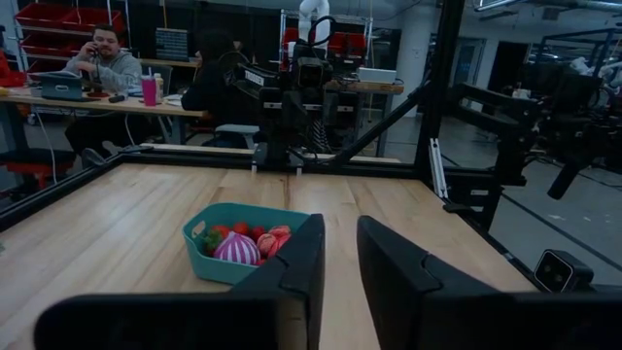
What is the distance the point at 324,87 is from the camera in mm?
642

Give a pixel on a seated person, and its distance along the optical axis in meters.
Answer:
(107,63), 2.445 meters

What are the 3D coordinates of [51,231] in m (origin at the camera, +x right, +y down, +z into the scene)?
(-0.367, 0.075, 0.437)

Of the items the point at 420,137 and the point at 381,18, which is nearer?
the point at 420,137

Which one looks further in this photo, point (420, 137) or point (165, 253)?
point (420, 137)

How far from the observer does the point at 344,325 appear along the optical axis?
12.84 inches

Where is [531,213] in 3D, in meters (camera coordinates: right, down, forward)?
(1.757, 0.283, 2.513)

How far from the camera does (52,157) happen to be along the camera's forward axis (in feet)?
7.809

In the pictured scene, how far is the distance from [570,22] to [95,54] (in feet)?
18.010

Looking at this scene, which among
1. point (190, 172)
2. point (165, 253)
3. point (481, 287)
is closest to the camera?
point (481, 287)

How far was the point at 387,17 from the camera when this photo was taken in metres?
4.427

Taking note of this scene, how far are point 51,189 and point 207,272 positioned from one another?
38.8 cm

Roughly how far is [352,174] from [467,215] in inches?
11.30

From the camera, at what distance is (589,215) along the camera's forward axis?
2.665 metres

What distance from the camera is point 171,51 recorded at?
14.042 ft

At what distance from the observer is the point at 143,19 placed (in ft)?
13.820

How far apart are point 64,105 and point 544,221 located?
3532 mm

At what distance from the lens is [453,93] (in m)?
0.741
